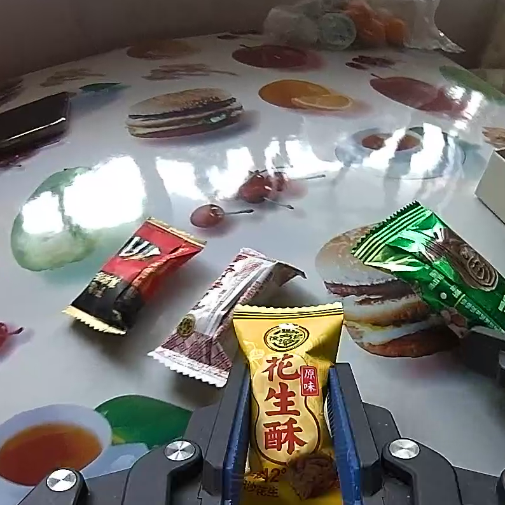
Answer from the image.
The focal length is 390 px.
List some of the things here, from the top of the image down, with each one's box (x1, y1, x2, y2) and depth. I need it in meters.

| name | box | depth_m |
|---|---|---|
| orange fruit | [384, 17, 408, 47] | 0.411 |
| orange fruit | [357, 18, 386, 47] | 0.410 |
| orange fruit | [258, 80, 334, 109] | 0.314 |
| orange fruit | [292, 93, 352, 111] | 0.309 |

